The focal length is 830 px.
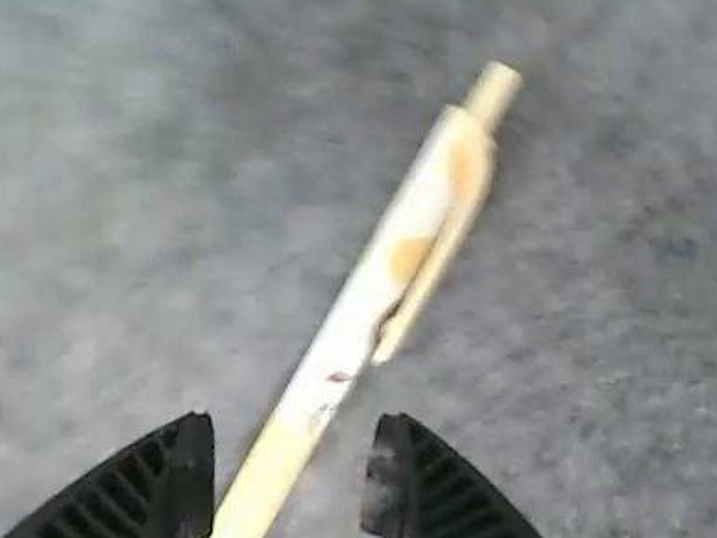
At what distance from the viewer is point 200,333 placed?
0.591 ft

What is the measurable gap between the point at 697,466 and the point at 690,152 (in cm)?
6.2

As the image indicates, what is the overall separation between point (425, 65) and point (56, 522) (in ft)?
0.376

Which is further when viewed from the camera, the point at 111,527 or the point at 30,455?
the point at 30,455

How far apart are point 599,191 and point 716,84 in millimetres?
29

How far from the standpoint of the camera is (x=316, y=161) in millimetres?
176

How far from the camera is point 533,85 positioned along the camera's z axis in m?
0.171

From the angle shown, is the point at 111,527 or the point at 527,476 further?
the point at 527,476

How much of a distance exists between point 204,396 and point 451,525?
89mm

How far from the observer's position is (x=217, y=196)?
0.178 meters

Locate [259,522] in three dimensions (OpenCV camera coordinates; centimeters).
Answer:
(-2.2, 5.6, 18.1)

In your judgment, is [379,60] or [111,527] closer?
[111,527]

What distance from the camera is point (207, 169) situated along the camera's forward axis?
17.8cm

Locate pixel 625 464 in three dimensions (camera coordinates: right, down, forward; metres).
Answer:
(0.054, 0.040, 0.174)

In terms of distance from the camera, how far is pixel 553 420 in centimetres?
17.5

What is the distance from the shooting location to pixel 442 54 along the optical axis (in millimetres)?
172

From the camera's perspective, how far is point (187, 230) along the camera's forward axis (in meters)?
0.179

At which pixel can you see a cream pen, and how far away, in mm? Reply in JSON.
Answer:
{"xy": [388, 296], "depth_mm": 176}
